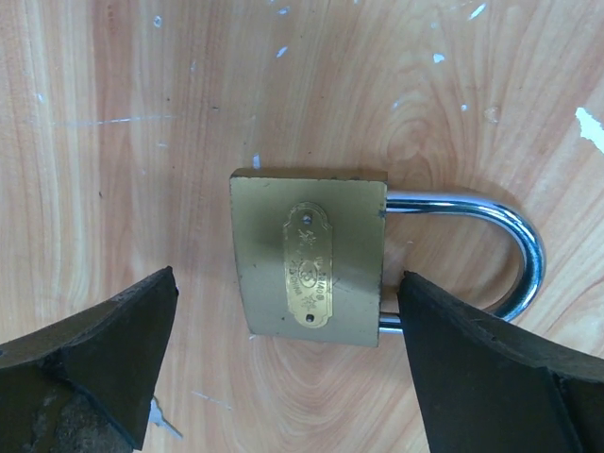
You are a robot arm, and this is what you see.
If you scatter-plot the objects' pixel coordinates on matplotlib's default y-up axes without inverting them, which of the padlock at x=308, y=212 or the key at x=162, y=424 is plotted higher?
the key
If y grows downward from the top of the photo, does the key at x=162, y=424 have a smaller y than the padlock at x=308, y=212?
no
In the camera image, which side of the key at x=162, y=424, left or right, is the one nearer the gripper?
right
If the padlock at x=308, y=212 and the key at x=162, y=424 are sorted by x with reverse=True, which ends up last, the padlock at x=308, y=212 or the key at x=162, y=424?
the key
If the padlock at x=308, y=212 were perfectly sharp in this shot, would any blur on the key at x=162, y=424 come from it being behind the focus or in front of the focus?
behind the focus
